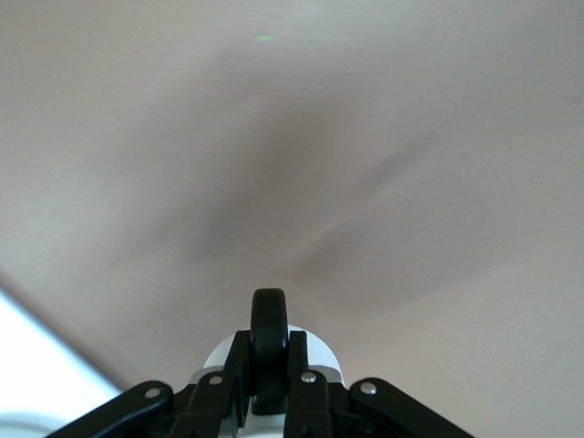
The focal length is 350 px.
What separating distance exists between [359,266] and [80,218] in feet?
0.69

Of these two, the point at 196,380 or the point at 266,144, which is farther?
the point at 266,144

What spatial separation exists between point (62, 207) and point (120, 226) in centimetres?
4.2

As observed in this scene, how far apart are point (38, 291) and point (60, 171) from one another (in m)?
0.11

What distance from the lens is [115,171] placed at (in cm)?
24.5

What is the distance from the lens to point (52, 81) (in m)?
0.22

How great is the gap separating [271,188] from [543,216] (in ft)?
0.64

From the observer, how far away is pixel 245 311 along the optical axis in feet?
0.96

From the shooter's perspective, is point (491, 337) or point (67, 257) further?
point (491, 337)

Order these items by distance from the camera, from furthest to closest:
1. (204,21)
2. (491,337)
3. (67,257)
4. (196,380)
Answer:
(491,337) → (67,257) → (204,21) → (196,380)

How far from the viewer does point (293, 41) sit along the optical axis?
0.21m

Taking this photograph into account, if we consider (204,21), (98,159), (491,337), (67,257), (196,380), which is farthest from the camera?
(491,337)

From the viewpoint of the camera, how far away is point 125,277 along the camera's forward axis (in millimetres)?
281

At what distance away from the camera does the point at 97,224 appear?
26.2cm

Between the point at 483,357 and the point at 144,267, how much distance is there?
297mm

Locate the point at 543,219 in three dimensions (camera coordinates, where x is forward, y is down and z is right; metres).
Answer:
(0.253, 0.001, 0.182)

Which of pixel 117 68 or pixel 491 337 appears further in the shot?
pixel 491 337

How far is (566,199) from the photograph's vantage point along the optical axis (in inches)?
9.67

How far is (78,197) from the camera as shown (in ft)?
0.83

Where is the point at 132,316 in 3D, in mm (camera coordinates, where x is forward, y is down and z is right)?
(297, 83, -134)

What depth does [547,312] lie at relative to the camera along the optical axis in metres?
0.28

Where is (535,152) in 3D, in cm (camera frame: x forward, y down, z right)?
(23.3, -4.4, 16.2)

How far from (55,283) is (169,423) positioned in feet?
0.78
